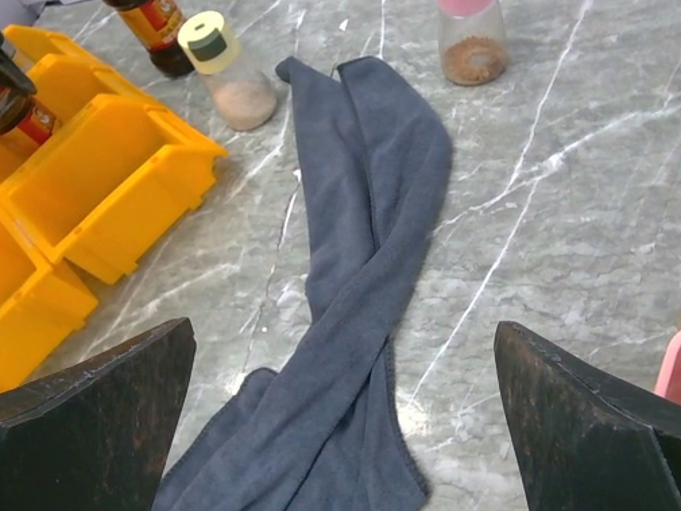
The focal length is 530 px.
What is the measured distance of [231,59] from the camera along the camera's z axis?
500 millimetres

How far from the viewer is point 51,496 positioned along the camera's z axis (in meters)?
0.09

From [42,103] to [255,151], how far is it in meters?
0.26

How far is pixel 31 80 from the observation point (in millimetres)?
529

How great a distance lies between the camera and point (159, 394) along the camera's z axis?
0.420 feet

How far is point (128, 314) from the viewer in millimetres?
502

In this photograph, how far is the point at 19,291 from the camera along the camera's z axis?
0.45m

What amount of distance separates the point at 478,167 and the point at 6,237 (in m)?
0.45

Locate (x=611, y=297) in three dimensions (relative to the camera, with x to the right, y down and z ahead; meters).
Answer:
(0.198, 0.030, 0.377)

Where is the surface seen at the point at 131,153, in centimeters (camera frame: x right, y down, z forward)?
(-22.2, -10.9, 57.3)

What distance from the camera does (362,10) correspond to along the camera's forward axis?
598 millimetres

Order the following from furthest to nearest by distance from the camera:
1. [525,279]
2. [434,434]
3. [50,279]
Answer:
[50,279] → [525,279] → [434,434]

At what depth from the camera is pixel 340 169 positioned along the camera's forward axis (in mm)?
477

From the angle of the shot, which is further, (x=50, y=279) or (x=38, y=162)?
(x=38, y=162)

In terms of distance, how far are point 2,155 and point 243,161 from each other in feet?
0.82

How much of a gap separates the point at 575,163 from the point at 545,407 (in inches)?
14.89

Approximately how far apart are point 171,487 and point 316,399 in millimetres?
135

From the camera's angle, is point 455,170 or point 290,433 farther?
point 455,170

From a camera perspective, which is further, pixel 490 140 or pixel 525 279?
pixel 490 140

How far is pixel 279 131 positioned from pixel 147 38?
0.631 ft

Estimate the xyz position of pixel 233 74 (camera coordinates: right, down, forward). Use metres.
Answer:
(-0.101, -0.172, 0.511)

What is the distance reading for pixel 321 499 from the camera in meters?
0.36

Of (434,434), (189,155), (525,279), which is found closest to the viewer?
(434,434)
